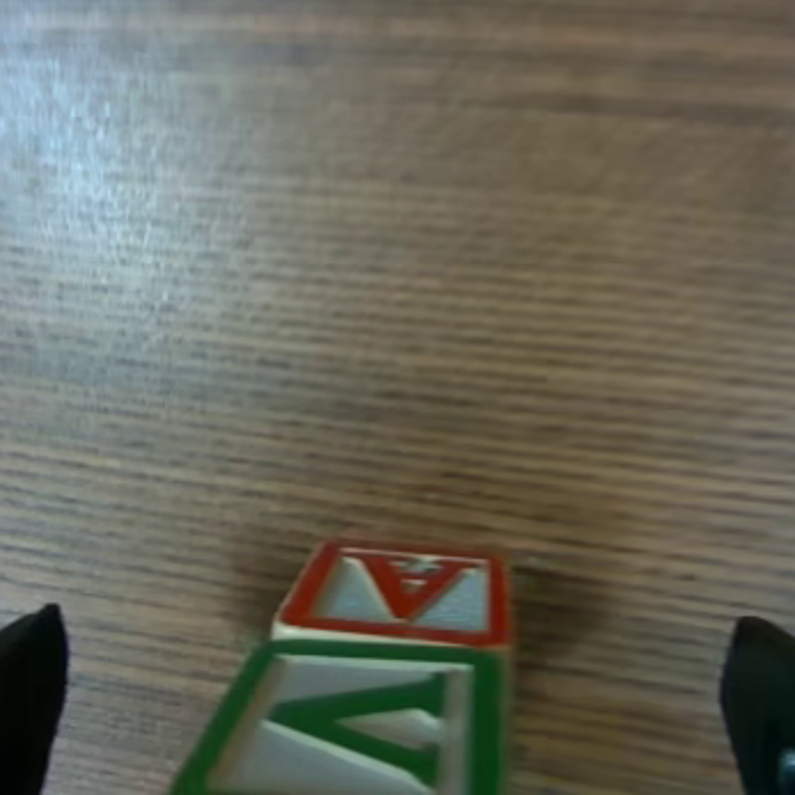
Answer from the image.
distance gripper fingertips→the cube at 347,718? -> approx. 13 millimetres
